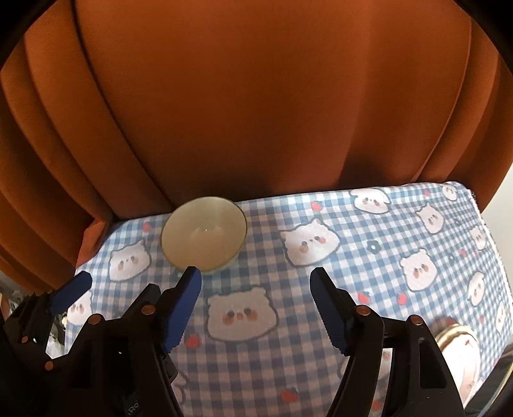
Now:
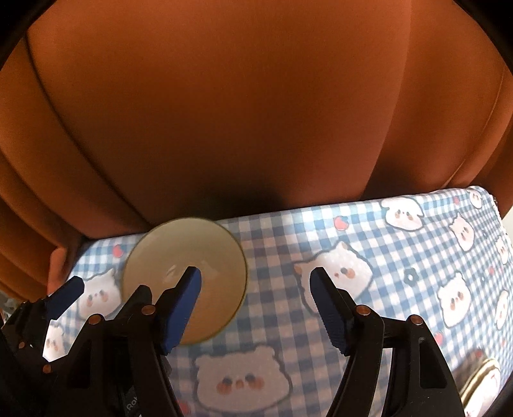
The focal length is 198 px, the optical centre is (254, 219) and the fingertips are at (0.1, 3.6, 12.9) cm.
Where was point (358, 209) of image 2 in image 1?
[331, 196]
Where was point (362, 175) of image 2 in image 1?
[332, 170]
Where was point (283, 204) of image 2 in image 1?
[273, 191]
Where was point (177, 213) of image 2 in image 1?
[195, 195]
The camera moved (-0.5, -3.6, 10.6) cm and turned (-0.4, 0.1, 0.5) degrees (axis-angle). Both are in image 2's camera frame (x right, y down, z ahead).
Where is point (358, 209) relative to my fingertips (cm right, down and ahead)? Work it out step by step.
In image 1: (331, 196)
Lens distortion: too large to triangulate
Depth by eye ~ 27.2 cm
Right of the camera ~ 15.9 cm
Down from the camera ~ -1.6 cm
From the fingertips = (right, down, depth) - fingertips = (15.9, -1.6, 27.2) - (0.1, 3.6, 12.9) = (15.8, -5.2, 14.3) cm
Between the fingers? no
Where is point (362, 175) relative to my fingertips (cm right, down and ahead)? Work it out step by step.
In image 1: (332, 170)
Lens distortion: too large to triangulate
Depth by eye ~ 24.7 cm
Right of the camera ~ 15.4 cm
Down from the camera ~ -6.4 cm
From the fingertips = (right, down, depth) - fingertips = (15.4, -6.4, 24.7) - (0.1, 3.6, 12.9) = (15.3, -10.0, 11.8) cm
Between the fingers? no
